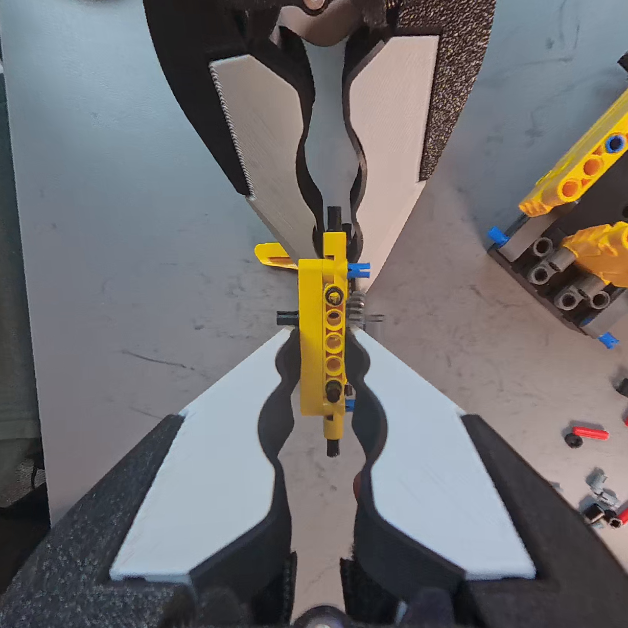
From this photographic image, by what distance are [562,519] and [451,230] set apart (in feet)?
0.542

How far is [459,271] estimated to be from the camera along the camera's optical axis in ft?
0.694

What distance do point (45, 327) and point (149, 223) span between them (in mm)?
100

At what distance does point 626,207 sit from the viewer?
173 mm

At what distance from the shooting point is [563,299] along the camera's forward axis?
0.585 ft

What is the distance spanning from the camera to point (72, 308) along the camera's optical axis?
26.1 cm

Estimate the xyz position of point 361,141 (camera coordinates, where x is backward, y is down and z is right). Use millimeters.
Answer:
(-142, -54, 15)

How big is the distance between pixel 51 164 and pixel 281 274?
0.475 feet

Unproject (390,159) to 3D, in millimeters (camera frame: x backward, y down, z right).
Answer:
(-145, -50, 26)

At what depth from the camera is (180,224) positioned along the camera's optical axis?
240 millimetres

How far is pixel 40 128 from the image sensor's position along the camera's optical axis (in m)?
0.249

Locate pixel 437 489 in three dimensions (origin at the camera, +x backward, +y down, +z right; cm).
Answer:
(-7.2, 3.3, 2.3)

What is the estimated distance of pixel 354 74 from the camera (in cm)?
13.0

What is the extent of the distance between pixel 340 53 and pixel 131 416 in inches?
9.20

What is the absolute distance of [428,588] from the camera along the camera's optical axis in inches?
2.15

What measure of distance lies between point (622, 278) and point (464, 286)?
73mm

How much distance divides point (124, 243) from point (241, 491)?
0.212 m

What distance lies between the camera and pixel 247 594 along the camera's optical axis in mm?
68
